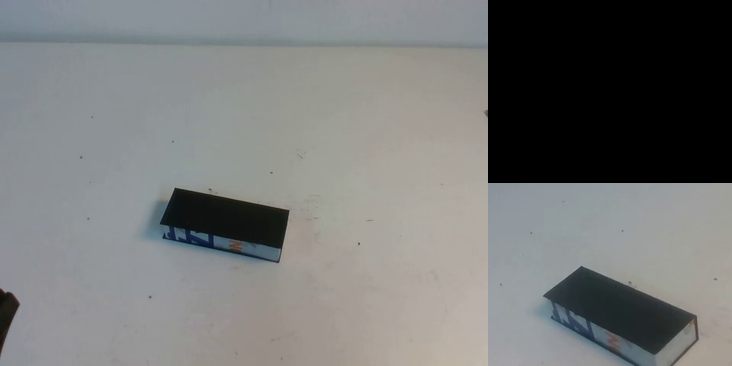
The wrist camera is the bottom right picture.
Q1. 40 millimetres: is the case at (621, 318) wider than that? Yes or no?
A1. yes

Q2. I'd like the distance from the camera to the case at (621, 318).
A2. approx. 51.1 centimetres

